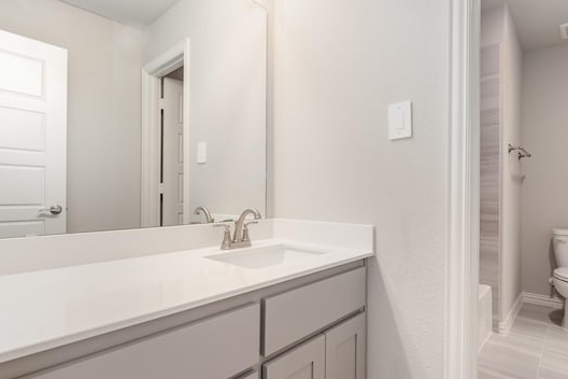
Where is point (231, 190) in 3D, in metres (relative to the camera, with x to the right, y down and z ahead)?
(-0.24, 0.00, 1.56)

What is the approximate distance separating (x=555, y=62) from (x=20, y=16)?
3.74 meters

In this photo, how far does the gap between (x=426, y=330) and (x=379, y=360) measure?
0.23m

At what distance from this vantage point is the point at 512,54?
2641 millimetres

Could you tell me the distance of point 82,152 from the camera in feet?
3.55

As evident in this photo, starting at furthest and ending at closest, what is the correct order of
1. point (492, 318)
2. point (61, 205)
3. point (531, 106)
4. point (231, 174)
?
point (531, 106) > point (492, 318) > point (231, 174) > point (61, 205)

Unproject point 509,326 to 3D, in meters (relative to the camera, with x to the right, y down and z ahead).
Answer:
(1.63, 0.99, 2.46)

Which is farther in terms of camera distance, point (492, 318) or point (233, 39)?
point (492, 318)

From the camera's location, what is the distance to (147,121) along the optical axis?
49.6 inches

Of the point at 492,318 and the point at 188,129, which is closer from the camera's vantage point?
the point at 188,129

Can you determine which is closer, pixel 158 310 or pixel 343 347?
pixel 158 310

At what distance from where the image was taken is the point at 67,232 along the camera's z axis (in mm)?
1025

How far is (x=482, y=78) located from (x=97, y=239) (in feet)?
8.25

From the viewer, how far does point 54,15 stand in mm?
1023

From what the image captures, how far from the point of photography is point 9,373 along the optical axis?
0.52m

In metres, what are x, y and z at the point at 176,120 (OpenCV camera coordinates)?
(-0.44, -0.28, 1.37)

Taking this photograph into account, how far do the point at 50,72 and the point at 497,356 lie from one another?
2.62 meters

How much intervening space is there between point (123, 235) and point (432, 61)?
1223 millimetres

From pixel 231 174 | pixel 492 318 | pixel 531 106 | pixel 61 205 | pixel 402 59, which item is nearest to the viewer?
pixel 61 205

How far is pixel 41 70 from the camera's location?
0.99 m

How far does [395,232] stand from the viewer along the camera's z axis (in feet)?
4.11

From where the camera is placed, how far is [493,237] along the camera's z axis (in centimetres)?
231

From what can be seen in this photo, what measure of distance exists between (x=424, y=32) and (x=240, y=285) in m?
1.06
